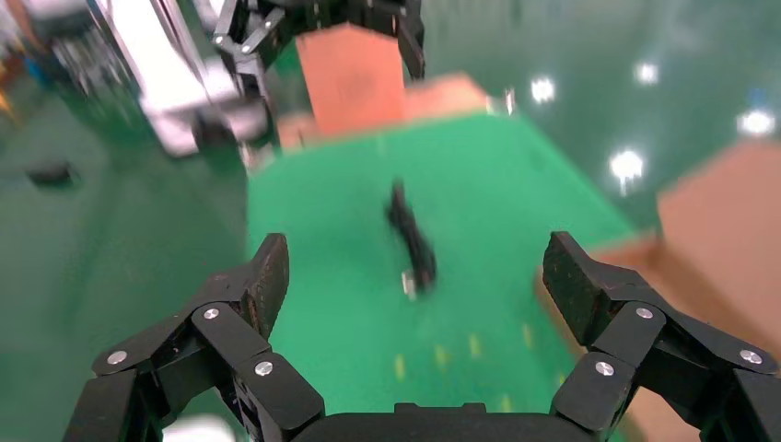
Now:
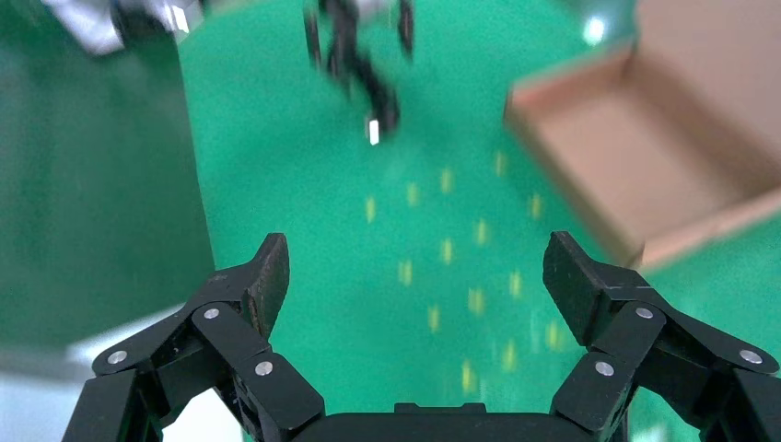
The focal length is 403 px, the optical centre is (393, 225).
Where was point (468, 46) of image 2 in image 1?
[504, 214]
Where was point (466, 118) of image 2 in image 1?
[498, 285]
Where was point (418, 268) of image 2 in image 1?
hidden
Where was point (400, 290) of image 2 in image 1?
out of view
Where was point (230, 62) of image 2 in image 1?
[293, 203]
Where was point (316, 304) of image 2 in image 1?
out of view
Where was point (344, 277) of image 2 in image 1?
hidden
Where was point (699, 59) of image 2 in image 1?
[721, 265]
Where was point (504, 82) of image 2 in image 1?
[535, 253]
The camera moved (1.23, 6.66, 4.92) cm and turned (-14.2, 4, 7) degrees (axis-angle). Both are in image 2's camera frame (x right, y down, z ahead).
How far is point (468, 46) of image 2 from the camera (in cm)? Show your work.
In image 1: (504, 214)
Lens distortion: small
Corrected for the turn = (504, 214) rotated by (14.2, -4, -7) degrees = (470, 100)
Parallax in y = 100 - 46 = 54 px
Pixels from centre = 100 - 225 = -125 px
Depth = (focal length * move down - pixels from centre * move ahead) / parallax = (403 * 6.66 - (-125) * 4.92) / 54 = (2683.98 - (-615)) / 54 = 3298.98 / 54 = 61.1 cm
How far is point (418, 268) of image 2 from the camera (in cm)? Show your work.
In image 1: hidden, so can't triangulate
Depth by eye ≈ 41.9 cm
